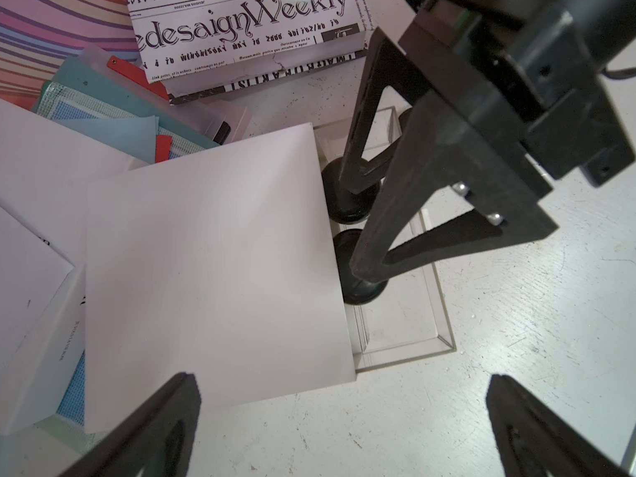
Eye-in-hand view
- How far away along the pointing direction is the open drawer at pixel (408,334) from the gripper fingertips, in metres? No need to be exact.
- The open drawer at pixel (408,334): 0.15m.
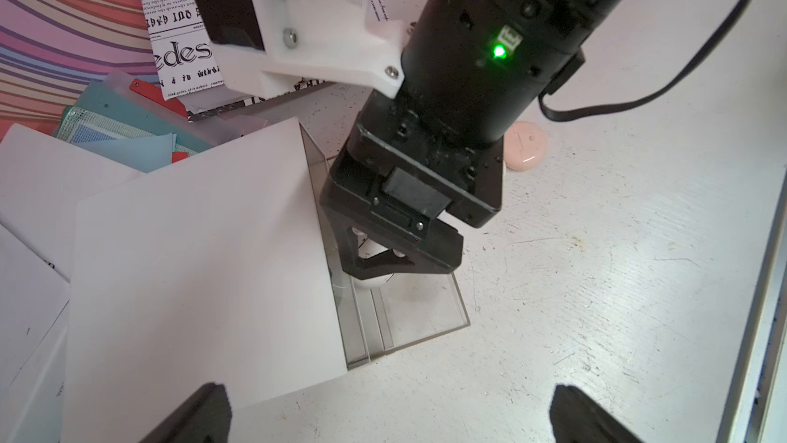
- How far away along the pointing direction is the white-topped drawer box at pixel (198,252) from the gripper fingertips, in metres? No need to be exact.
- The white-topped drawer box at pixel (198,252): 0.10m.
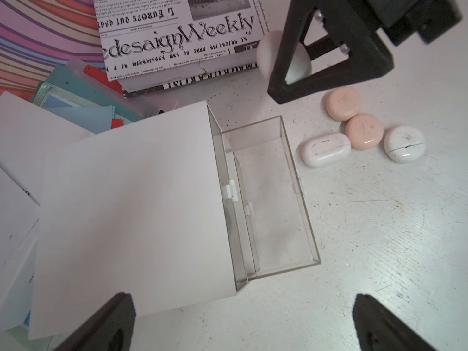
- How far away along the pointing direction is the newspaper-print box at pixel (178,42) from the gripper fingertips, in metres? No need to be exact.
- The newspaper-print box at pixel (178,42): 0.32m.
